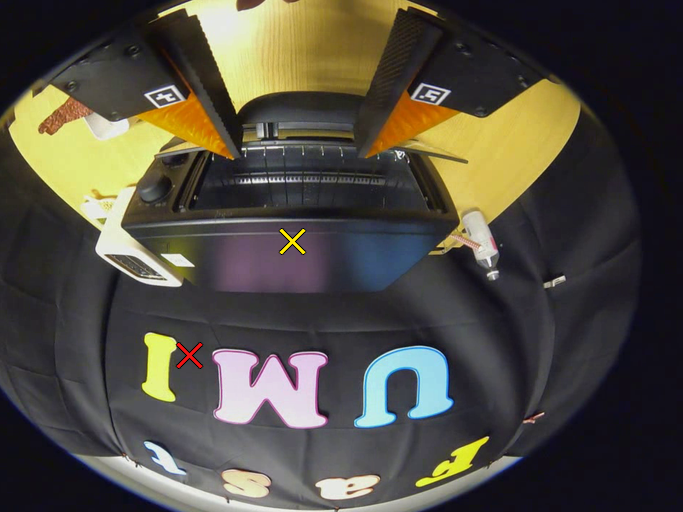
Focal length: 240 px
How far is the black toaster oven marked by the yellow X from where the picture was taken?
Roughly 8.2 in.

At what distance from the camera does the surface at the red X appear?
Roughly 22.6 in.

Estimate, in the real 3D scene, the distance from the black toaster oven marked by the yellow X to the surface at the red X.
Roughly 26.7 in.

